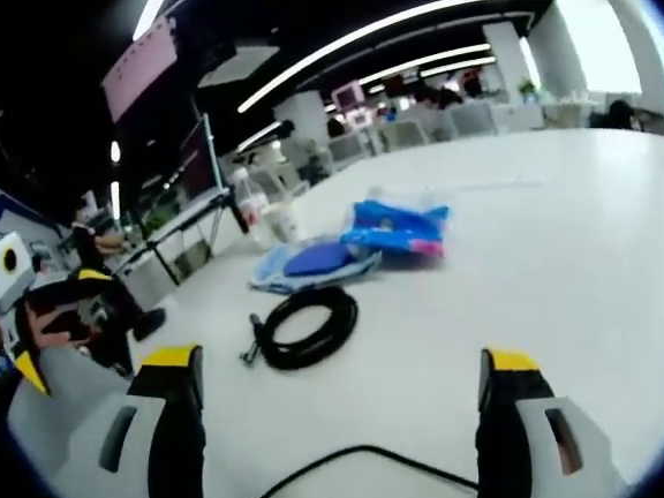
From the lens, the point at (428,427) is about 0.115 m away.
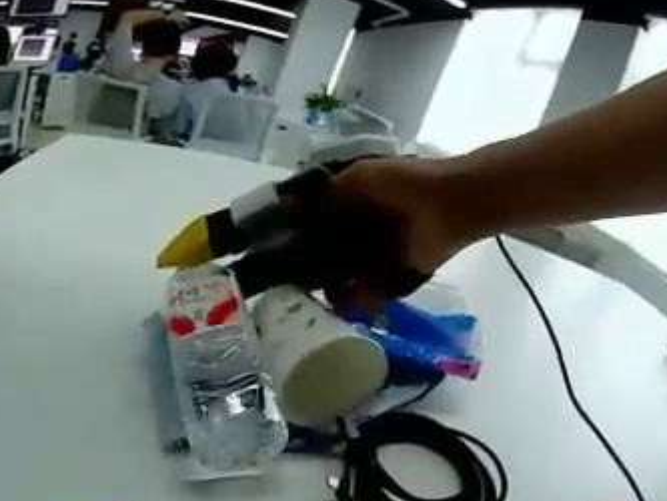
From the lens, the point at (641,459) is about 0.342 m away.
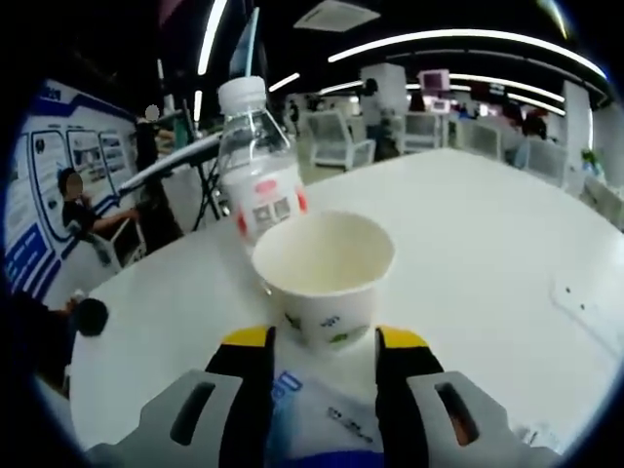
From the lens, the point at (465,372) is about 0.095 m away.
